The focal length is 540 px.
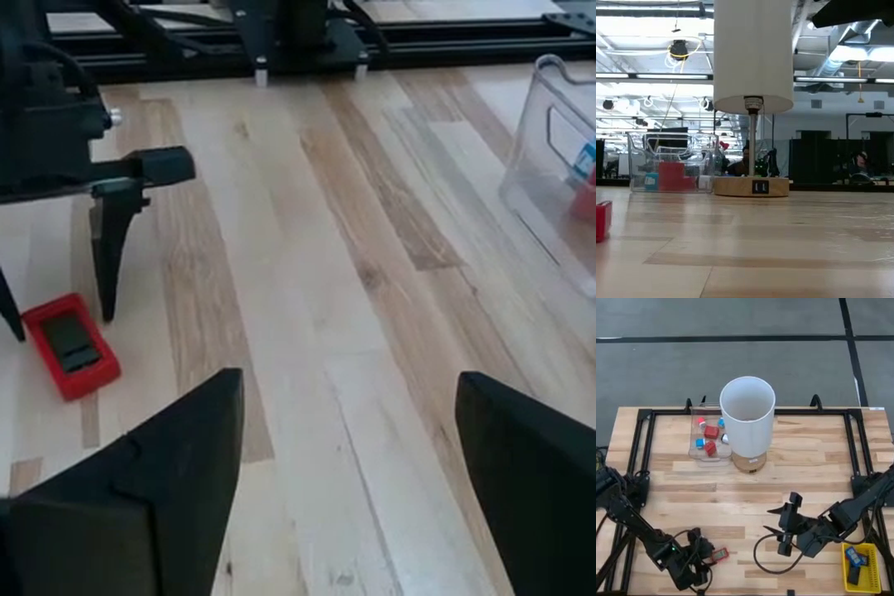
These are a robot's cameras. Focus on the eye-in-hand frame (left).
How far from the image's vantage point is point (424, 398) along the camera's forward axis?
0.323m

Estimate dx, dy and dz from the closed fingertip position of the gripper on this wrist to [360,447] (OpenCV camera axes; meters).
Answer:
(0.023, 0.064, 0.190)

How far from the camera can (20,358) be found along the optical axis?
318mm

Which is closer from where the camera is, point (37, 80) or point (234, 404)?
point (234, 404)

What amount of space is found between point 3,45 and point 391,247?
27.1cm

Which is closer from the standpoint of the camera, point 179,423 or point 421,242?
point 179,423

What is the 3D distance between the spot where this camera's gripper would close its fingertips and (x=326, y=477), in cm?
19.3

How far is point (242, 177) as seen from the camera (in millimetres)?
448

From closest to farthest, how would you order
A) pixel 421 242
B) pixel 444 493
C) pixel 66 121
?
pixel 66 121
pixel 444 493
pixel 421 242

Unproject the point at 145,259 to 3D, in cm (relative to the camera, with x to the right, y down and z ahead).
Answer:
(-10.7, -2.7, 37.9)

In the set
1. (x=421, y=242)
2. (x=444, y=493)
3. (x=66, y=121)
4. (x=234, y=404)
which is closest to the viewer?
(x=234, y=404)

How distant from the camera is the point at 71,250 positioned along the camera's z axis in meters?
0.380

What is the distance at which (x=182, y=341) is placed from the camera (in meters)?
0.335

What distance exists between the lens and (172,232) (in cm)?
39.9

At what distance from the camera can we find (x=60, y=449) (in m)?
0.284

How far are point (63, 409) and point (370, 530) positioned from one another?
178 mm

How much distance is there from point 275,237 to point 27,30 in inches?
7.93

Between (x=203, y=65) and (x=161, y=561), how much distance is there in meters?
0.550

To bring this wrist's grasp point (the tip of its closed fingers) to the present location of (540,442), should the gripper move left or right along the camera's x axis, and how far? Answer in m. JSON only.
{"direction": "right", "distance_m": 0.022}

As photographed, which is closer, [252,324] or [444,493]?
[444,493]

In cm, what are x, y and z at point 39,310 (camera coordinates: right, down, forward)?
(-15.6, 0.8, 32.4)

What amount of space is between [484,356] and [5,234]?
0.342m

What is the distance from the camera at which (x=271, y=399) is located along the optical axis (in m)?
0.314

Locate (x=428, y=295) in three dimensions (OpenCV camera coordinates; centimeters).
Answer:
(9.1, -0.2, 37.7)

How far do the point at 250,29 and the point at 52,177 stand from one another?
0.380 metres

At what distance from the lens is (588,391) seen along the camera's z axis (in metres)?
0.335

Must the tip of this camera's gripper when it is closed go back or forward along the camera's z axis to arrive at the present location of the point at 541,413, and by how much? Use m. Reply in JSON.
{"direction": "back", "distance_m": 0.025}
